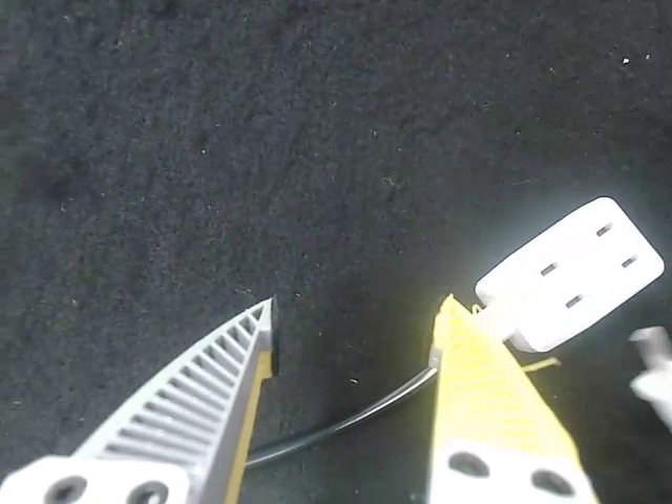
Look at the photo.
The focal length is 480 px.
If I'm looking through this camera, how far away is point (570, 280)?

14.5 cm

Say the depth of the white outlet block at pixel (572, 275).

14.5 cm

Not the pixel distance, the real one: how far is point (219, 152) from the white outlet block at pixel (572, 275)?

12.2 cm

